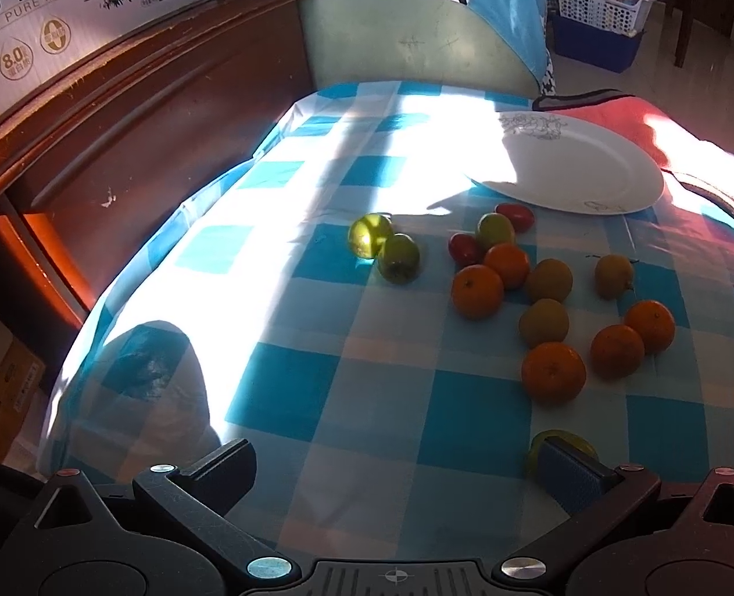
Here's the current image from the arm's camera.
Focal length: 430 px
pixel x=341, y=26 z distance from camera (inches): 20.0
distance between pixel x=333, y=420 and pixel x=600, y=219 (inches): 10.2
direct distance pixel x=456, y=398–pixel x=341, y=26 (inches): 20.3
